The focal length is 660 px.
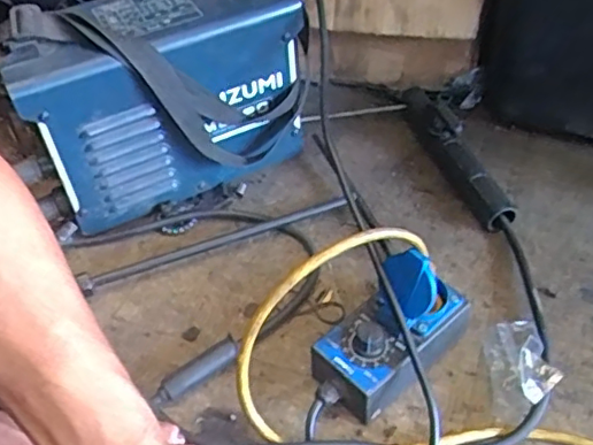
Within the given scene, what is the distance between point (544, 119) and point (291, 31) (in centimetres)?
28.5

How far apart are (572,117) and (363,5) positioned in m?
0.24

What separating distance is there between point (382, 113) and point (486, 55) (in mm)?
124

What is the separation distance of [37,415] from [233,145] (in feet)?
1.27

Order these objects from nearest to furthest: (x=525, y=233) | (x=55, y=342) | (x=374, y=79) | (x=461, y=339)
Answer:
(x=55, y=342) → (x=461, y=339) → (x=525, y=233) → (x=374, y=79)

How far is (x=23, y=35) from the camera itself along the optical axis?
550 millimetres

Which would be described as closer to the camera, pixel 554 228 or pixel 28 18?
pixel 28 18

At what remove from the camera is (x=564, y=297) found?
0.57 metres

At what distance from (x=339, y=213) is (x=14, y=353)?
14.78 inches

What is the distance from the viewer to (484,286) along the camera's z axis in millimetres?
579

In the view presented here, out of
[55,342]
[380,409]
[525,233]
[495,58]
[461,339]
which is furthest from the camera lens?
[495,58]

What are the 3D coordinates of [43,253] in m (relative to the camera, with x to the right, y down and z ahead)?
(-0.123, 0.015, 0.324)

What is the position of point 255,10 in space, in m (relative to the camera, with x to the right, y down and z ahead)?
(-0.036, -0.187, 0.588)

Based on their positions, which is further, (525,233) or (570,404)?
(525,233)

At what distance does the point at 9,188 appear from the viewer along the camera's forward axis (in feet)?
1.07

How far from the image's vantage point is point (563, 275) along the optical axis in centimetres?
58.1

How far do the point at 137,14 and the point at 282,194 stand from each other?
21.6 centimetres

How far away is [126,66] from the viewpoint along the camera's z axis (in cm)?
55.8

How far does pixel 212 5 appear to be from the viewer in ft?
1.97

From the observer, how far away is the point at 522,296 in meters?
0.57

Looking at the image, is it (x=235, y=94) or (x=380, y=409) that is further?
(x=235, y=94)

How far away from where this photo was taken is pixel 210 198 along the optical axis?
67.4 centimetres

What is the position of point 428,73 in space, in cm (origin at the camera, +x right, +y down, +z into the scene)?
(14.6, -16.6, 73.5)
